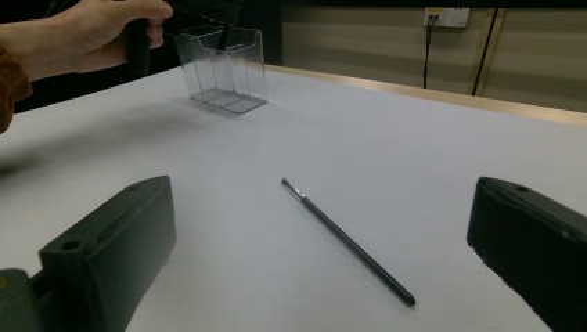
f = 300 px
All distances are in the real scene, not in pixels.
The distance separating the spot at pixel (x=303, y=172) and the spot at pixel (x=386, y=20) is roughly 1.4 m.
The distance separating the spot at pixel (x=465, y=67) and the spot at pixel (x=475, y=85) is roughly 0.1 m.
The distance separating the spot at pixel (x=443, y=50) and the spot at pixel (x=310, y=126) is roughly 1.3 m.
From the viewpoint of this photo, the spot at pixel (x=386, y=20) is 1.4 m away.
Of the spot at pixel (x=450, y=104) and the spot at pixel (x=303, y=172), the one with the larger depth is the spot at pixel (x=450, y=104).
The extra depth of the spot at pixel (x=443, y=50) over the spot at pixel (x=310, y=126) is 1.0 m.
